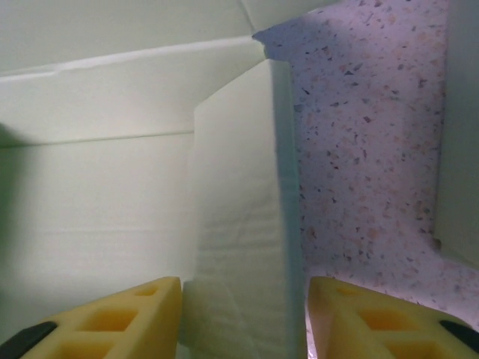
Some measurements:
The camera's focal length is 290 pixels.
**Question:** What advance is still needed to bring the fingertips level with the paper box located at (x=148, y=164)?
**Answer:** Approx. 56 mm.

**Question:** Check: the paper box located at (x=148, y=164) lies to the left of the end effector?
**Answer:** Yep.

